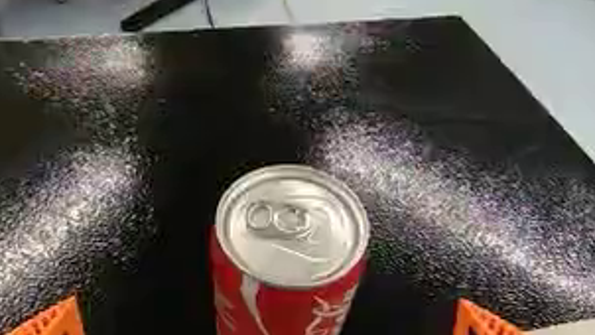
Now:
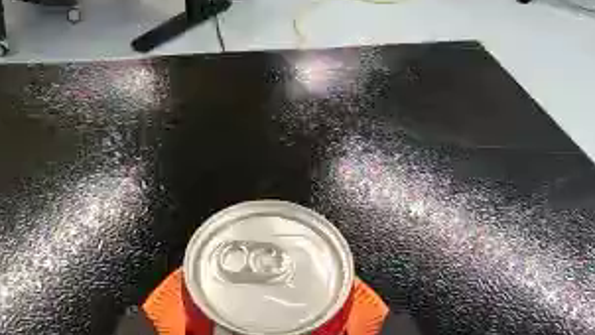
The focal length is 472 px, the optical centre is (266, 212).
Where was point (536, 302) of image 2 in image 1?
[506, 258]
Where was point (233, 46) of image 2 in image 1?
[222, 23]
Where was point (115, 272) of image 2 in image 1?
[112, 235]
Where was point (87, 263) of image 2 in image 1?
[86, 226]
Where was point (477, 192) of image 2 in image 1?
[455, 159]
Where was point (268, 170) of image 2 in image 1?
[257, 140]
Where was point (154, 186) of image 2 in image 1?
[148, 156]
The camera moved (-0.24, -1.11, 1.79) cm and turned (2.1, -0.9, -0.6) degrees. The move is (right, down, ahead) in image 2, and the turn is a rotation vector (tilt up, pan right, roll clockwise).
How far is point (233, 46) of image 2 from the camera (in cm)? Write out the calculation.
Match in image 1: (222, 23)
Lens distortion: small
Corrected for the turn = (222, 23) rotated by (-2.1, 0.9, 0.6) degrees = (232, 43)
Shift in y = 43 - 46 = -3 px, too small to triangulate
Depth ≈ 203.6 cm
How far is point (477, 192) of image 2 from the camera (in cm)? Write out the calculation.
Match in image 1: (455, 159)
Lens distortion: small
Corrected for the turn = (455, 159) rotated by (-2.1, 0.9, 0.6) degrees = (463, 178)
Shift in x = 463 - 477 = -14 px
Pixels from centre = 463 - 266 = 197 px
Depth = (focal length · move right - pixels from centre · move ahead) / shift = (472 · (-0.24) - 197 · 1.79) / (-14) = (-113.28 - 352.63) / (-14) = -465.91 / (-14) = 33.3 cm
